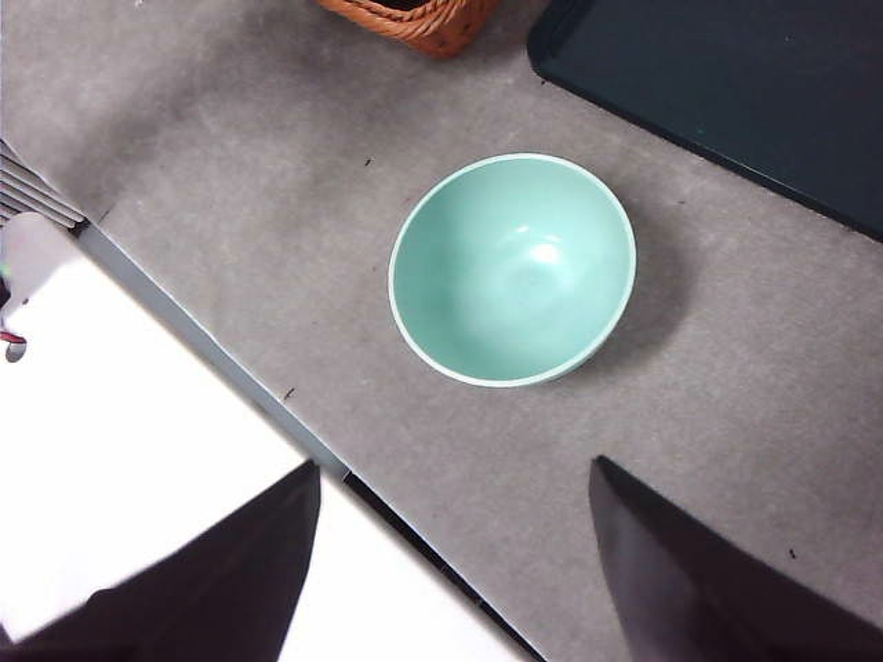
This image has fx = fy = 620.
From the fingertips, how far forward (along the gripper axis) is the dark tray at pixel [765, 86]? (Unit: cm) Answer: I'd say 26.1 cm.
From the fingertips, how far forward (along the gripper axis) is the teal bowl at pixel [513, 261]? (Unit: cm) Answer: I'd say 24.1 cm.
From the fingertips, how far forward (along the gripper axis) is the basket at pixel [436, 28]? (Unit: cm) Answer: I'd say 29.1 cm.
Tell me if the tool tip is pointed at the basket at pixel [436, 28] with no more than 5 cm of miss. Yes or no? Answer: No
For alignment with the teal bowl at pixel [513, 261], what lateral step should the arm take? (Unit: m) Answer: Close to 0.035 m to the right.
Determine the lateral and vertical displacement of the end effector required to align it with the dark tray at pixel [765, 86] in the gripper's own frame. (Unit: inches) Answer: It's 6.7 in to the right and 2.9 in up in the gripper's frame.
